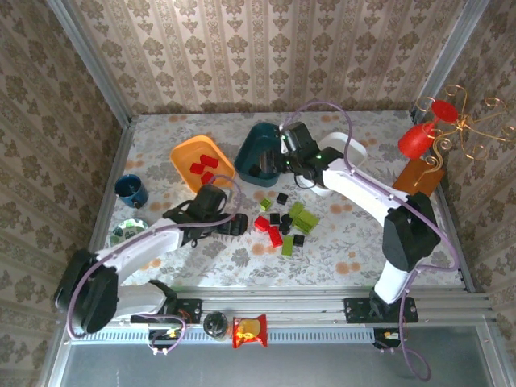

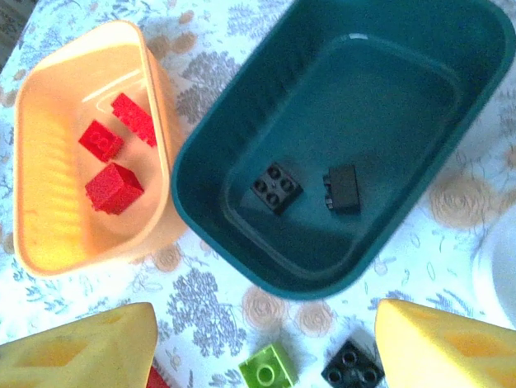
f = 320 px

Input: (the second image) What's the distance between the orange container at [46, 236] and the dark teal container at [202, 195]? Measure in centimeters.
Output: 16.4 centimeters
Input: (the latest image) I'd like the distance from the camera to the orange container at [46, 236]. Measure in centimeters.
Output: 30.7 centimeters
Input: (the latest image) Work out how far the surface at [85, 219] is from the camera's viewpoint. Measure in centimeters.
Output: 34.8 centimeters
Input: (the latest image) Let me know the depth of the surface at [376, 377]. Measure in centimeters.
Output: 20.7 centimeters
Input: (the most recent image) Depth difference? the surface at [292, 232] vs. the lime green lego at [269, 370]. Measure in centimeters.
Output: 3.9 centimeters
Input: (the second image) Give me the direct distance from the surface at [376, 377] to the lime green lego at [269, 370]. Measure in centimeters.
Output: 7.4 centimeters
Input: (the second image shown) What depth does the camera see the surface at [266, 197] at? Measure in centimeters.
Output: 26.6 centimeters
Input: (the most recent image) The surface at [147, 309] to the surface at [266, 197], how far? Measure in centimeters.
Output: 18.5 centimeters
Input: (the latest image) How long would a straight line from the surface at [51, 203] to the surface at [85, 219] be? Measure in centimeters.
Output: 3.6 centimeters
